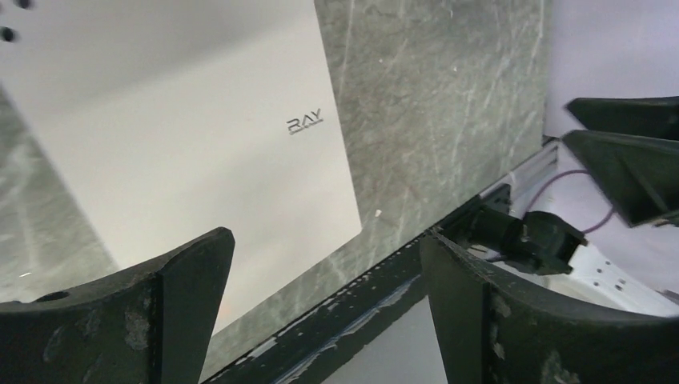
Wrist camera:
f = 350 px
Relative to the camera, point (458, 283) sits at a depth of 10.3cm.
Relative to the camera, point (18, 342) sits at a depth of 5.1cm.
Relative to the camera, point (381, 258) sits at a depth of 47.1cm.
Relative to the camera, point (86, 90) sits at a depth of 23.5cm.
Relative to the camera, point (545, 220) sits at a depth of 48.4cm.
